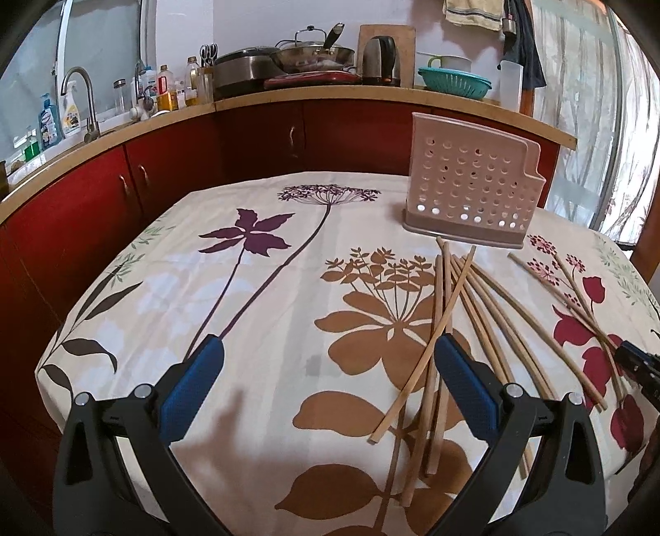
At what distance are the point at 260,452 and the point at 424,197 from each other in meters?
0.298

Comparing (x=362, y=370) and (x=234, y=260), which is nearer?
(x=362, y=370)

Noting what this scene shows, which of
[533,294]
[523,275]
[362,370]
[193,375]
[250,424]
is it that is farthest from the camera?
[523,275]

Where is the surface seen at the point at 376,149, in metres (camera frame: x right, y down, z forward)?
(0.126, -0.315, 0.627)

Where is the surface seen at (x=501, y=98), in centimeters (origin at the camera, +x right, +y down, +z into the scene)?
(62.4, -60.7, 60.7)

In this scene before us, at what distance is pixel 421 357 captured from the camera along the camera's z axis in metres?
0.171

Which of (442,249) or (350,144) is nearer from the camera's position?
(442,249)

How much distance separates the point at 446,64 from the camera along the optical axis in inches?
25.65

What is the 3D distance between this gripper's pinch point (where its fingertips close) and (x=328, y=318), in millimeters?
75

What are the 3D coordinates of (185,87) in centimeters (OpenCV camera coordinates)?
(-63.7, -79.2, 78.0)

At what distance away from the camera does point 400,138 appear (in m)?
0.583

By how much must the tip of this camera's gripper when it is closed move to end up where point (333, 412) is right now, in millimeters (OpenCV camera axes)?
(3, 57, 12)

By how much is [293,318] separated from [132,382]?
154 mm

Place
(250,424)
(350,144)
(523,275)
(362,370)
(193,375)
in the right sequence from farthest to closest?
(350,144), (523,275), (362,370), (250,424), (193,375)

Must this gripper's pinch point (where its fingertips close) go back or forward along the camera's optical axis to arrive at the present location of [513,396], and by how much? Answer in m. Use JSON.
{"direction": "back", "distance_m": 0.071}

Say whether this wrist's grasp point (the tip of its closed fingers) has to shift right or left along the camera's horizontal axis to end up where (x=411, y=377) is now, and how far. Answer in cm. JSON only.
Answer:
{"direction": "right", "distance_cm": 5.7}

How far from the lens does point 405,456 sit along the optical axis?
116 mm

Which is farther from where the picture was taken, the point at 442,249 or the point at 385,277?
the point at 442,249

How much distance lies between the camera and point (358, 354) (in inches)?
6.95

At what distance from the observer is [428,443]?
0.397ft

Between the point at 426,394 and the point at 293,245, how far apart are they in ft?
0.683

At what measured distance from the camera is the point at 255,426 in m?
0.133

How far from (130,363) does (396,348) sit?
227 millimetres

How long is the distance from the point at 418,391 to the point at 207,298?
20.0 centimetres

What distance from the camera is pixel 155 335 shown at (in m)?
0.186

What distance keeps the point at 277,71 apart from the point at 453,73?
26.01 inches

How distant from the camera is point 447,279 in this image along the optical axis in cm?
23.3
